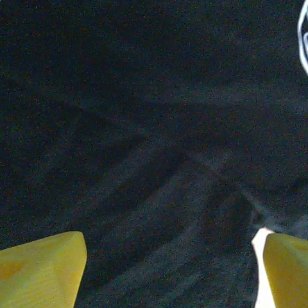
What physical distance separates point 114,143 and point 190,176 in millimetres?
60

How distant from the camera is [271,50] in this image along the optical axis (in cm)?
20.0

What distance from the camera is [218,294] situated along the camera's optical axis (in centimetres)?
20.1

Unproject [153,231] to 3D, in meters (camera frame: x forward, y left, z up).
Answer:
(0.181, 0.000, -0.056)

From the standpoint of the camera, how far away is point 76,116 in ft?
0.537

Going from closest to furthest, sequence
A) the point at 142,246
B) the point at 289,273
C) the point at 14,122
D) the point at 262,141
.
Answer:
the point at 289,273, the point at 14,122, the point at 142,246, the point at 262,141

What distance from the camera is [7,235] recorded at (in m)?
0.158

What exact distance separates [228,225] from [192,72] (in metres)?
0.123

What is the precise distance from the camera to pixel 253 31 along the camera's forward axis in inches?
7.67

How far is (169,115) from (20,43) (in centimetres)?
10.3

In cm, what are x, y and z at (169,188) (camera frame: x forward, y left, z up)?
(18.1, -1.1, -2.5)

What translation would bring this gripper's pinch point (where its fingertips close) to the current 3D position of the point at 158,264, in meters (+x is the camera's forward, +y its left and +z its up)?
(0.092, 0.004, -0.048)

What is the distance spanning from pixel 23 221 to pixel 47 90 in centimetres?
8.2

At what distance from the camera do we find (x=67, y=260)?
8.2cm

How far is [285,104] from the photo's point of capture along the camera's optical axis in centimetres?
20.7

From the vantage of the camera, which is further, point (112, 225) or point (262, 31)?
point (262, 31)

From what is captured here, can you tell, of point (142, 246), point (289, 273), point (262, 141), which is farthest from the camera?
point (262, 141)

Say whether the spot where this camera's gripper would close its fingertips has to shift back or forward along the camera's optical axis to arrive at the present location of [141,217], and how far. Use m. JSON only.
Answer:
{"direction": "forward", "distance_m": 0.085}

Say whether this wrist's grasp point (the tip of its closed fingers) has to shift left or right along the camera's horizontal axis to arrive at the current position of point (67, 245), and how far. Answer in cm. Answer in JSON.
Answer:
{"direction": "left", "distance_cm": 3.5}

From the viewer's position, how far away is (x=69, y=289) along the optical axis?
84 mm

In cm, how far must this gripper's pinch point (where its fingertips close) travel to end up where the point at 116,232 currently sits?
9.0

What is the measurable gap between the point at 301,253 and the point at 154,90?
5.35 inches

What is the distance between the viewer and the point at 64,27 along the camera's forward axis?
159mm

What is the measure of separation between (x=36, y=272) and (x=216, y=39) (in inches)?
7.27

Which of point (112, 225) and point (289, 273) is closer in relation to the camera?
point (289, 273)

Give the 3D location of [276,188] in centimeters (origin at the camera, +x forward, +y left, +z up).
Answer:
(21.0, -10.6, -3.0)

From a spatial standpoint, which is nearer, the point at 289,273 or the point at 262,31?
the point at 289,273
